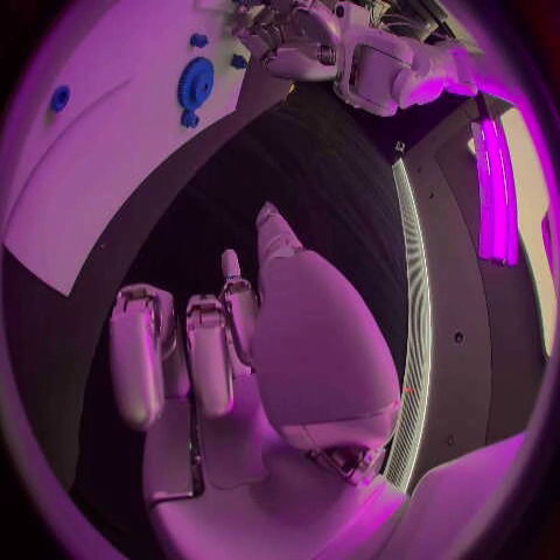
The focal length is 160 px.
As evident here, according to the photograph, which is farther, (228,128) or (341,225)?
(341,225)

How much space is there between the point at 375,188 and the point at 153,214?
181.6 cm

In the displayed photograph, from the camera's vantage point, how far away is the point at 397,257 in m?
1.17

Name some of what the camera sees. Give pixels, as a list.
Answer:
- blue gear (194,83)

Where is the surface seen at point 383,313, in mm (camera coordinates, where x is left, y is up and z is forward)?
(-715, -174, 892)

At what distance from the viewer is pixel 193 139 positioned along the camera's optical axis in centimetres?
21.4

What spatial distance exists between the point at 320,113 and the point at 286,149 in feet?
3.41

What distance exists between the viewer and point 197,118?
159 millimetres

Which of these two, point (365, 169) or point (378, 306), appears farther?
point (365, 169)

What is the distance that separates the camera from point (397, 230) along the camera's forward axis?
4.362 ft

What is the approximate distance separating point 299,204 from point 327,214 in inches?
7.86

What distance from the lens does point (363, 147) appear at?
1.59m

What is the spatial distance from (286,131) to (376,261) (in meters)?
1.01

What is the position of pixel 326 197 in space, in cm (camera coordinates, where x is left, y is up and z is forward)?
(-32.1, 42.5, 91.9)

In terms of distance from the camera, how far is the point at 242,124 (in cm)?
35.2

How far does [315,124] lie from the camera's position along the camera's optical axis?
3.925ft

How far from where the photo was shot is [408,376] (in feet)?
2.73
